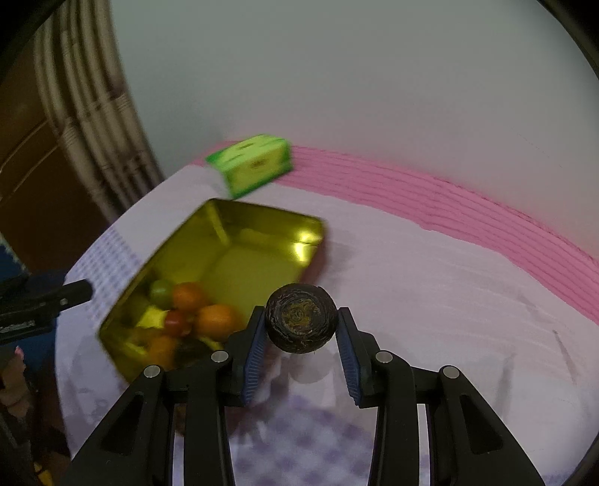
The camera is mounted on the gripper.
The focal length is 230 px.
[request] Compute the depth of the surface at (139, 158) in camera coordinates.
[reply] about 892 mm
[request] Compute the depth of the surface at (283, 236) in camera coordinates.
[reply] about 285 mm
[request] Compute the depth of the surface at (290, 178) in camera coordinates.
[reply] about 395 mm
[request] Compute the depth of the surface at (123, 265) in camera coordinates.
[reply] about 300 mm
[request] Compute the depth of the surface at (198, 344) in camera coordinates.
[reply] about 178 mm
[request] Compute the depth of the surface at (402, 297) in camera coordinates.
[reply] about 216 mm
